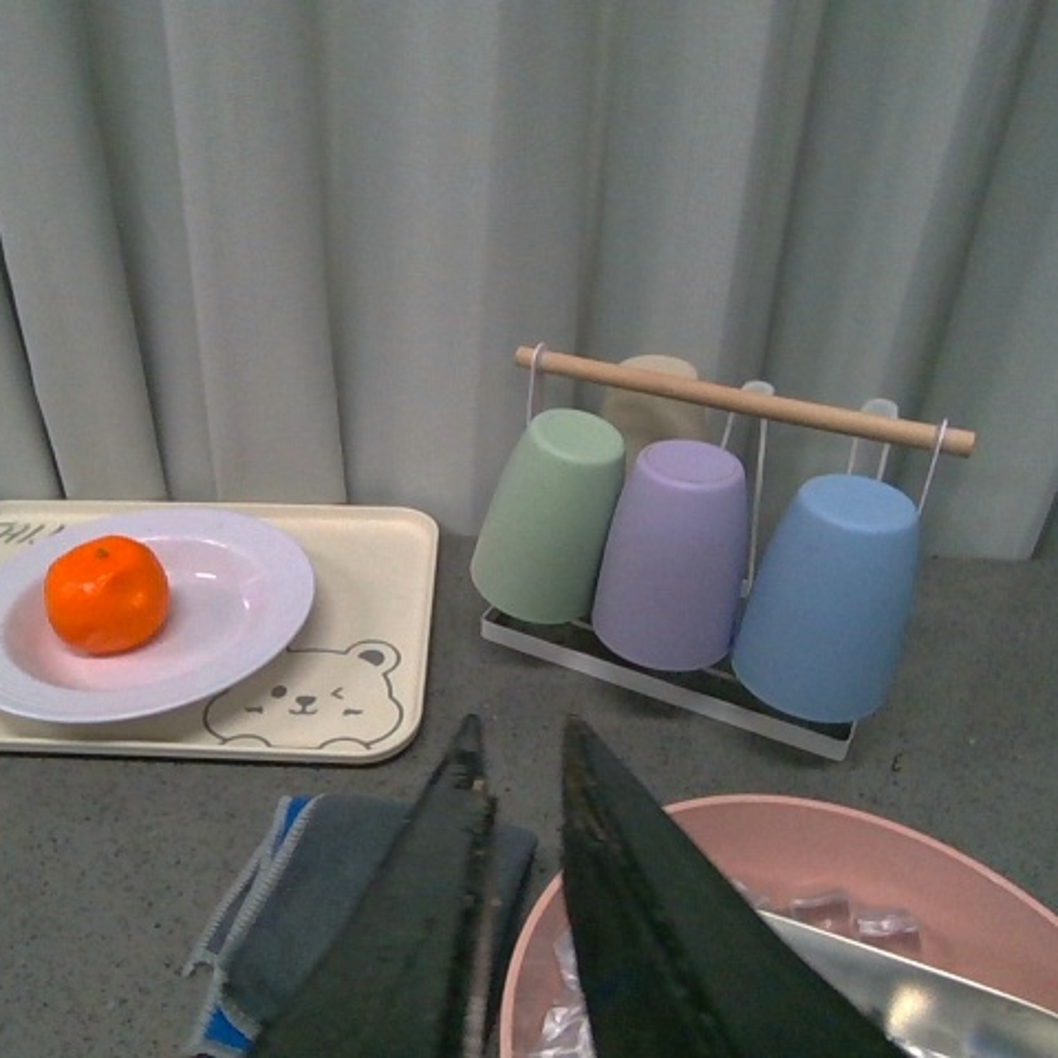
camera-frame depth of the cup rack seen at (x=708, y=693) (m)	0.512
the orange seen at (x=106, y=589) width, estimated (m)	0.073
